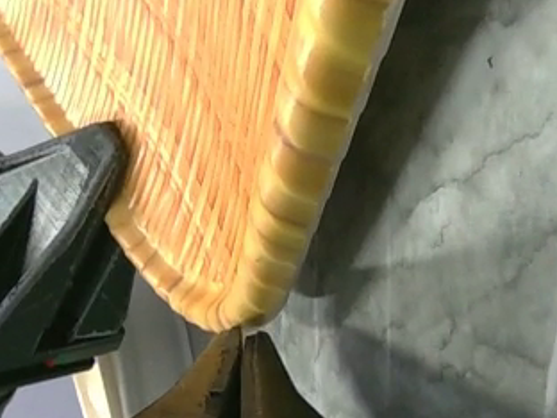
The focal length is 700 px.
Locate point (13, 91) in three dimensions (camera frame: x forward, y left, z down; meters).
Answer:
(0.392, 0.147, -0.065)

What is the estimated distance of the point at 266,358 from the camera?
12.2cm

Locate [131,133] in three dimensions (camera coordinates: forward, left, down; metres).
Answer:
(0.186, 0.039, -0.020)

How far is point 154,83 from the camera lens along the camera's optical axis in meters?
0.170

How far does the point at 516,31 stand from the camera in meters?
0.082

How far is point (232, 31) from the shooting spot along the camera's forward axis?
131 mm

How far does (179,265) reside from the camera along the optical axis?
178 millimetres

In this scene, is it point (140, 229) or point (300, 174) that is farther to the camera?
point (140, 229)

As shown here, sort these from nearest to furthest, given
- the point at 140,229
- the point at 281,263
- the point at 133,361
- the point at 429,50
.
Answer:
the point at 429,50, the point at 281,263, the point at 140,229, the point at 133,361

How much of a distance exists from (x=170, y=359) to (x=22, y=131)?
185 mm

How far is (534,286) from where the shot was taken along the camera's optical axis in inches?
3.28

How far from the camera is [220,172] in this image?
0.154 m

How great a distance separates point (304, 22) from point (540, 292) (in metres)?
0.044

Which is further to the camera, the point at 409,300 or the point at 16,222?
the point at 16,222

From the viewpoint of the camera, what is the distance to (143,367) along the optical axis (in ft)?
0.967

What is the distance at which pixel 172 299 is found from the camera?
176 mm

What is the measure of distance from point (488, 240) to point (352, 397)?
0.063 metres

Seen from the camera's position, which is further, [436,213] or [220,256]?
[220,256]

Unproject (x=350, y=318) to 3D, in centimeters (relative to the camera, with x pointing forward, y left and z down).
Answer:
(13.9, -1.4, 2.2)

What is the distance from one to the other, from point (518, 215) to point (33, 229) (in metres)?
0.162

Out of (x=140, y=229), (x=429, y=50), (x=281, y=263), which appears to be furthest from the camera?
(x=140, y=229)

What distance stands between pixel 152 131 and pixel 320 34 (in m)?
0.096
